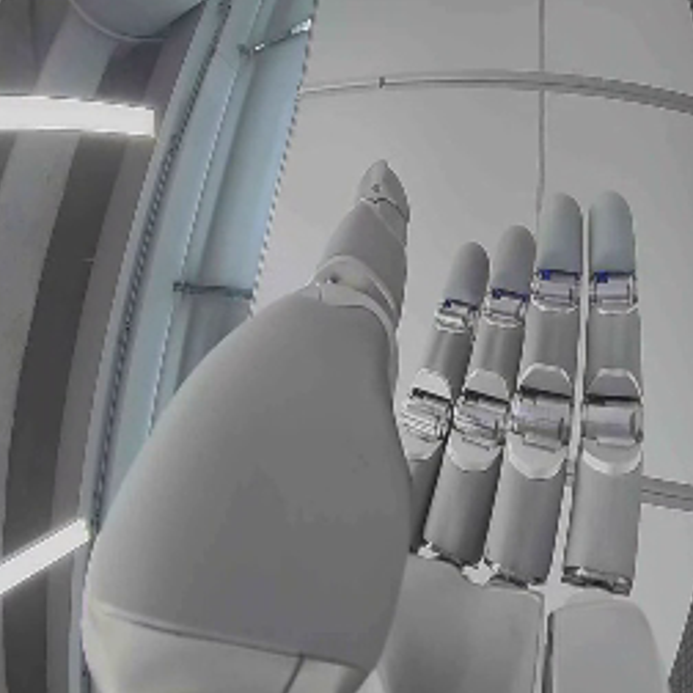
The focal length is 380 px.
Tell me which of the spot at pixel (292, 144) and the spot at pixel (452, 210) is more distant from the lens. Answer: the spot at pixel (292, 144)
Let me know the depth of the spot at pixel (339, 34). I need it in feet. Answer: 4.0 ft
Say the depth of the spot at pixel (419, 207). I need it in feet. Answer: 3.1 ft
